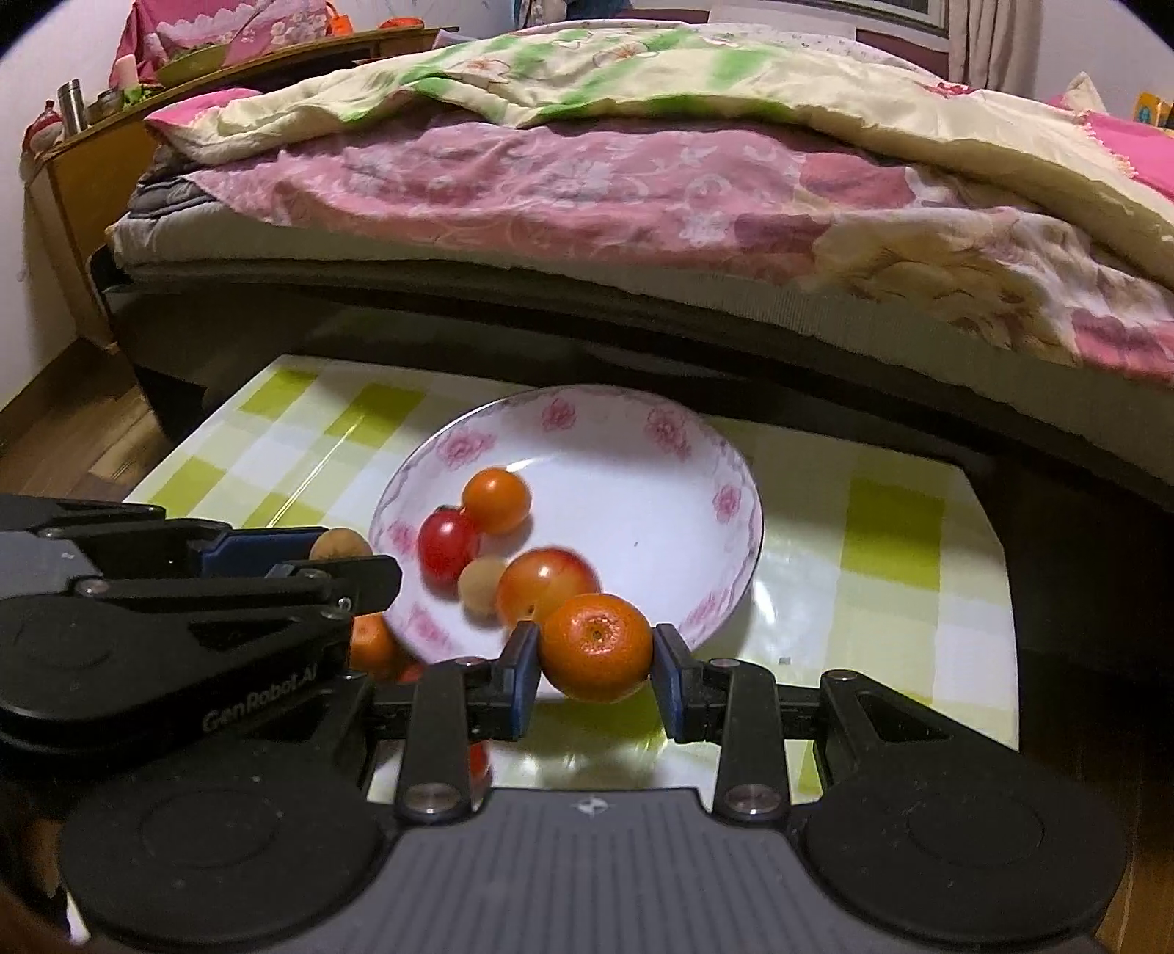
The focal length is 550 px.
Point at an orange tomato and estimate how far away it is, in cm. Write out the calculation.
Pixel: (497, 500)
Edge pixels: (476, 473), (518, 528)
Span in the image = √((518 - 476)² + (528 - 473)²) = 69 px
True span ≈ 3.4 cm
Depth = focal length × true span / span in the image = 550 × 3.4 / 69 = 27.1 cm
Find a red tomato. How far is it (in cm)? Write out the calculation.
Pixel: (445, 545)
Edge pixels: (425, 580), (464, 514)
Span in the image = √((464 - 425)² + (580 - 514)²) = 77 px
True span ≈ 3.6 cm
Depth = focal length × true span / span in the image = 550 × 3.6 / 77 = 25.7 cm
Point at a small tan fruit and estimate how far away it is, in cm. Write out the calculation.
Pixel: (481, 579)
Edge pixels: (473, 614), (485, 556)
Span in the image = √((485 - 473)² + (614 - 556)²) = 59 px
True span ≈ 2.6 cm
Depth = focal length × true span / span in the image = 550 × 2.6 / 59 = 24.2 cm
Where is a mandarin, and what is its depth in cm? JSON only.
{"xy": [596, 646], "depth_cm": 13.3}
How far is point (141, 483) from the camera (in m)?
0.330
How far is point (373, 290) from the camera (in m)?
0.374
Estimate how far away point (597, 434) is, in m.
0.308
